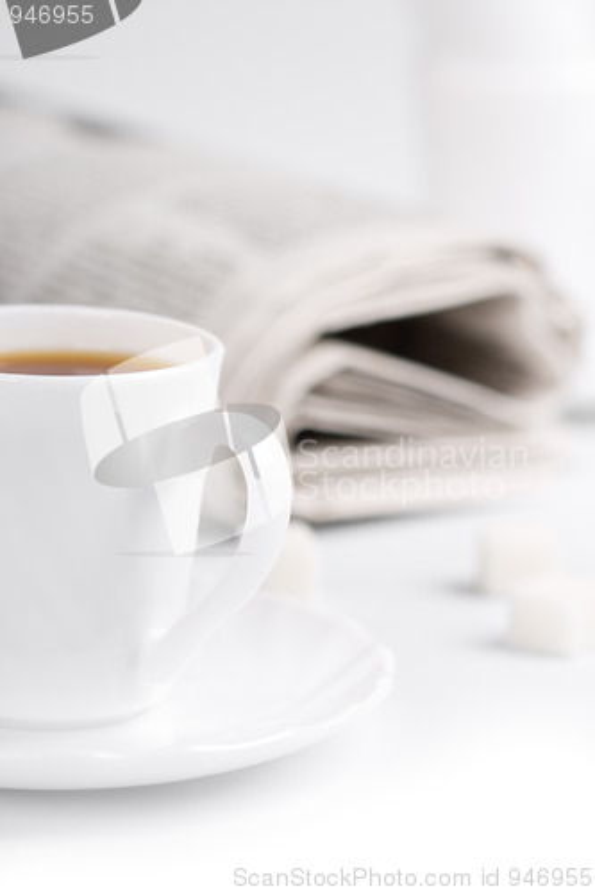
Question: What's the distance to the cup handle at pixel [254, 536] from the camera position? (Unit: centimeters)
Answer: Somewhere near 44.5 centimeters.

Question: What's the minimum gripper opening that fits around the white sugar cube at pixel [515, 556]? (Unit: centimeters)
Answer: Best guess: 1.8 centimeters.

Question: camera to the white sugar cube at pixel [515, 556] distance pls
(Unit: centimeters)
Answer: Its depth is about 56.4 centimeters.

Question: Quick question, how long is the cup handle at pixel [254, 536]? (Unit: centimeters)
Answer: I make the cup handle at pixel [254, 536] about 5.0 centimeters.

